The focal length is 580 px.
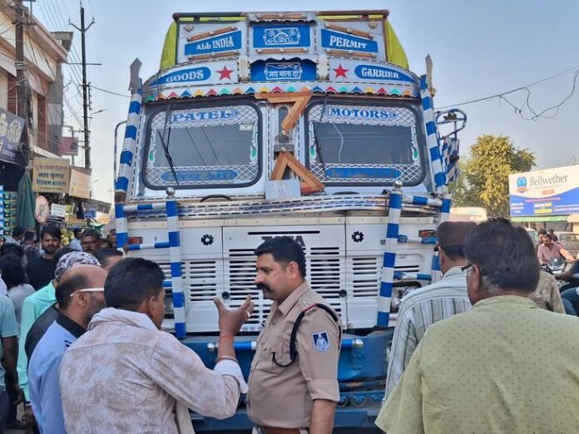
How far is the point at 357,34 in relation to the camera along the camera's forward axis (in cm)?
573

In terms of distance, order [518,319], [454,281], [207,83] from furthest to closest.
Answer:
[207,83] → [454,281] → [518,319]

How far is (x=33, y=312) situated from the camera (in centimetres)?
406

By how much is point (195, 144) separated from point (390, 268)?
2.09m

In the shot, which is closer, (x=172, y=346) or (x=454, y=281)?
(x=172, y=346)

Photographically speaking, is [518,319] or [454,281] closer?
[518,319]

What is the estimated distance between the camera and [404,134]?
17.9 feet

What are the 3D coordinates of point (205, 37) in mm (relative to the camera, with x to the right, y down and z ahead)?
(-821, -1743, 5680)

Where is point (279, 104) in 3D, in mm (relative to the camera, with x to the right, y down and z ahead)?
(-87, -1022, 5293)

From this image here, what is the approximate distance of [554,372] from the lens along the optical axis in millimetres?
1617

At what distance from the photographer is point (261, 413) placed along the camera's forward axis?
288 cm

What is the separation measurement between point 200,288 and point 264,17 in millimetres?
2690

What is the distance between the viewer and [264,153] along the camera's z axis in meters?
5.23

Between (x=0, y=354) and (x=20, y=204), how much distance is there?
11664mm

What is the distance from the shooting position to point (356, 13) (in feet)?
19.4

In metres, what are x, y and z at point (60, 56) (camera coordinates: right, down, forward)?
(-9.09, -6.35, 23.17)

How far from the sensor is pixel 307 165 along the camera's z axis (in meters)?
5.17

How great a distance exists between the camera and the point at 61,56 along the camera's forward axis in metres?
23.2

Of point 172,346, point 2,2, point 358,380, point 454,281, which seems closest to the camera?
point 172,346

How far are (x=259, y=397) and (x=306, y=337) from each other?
1.33ft

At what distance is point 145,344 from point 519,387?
1.22 metres

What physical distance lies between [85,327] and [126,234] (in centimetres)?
214

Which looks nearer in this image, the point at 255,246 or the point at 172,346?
the point at 172,346
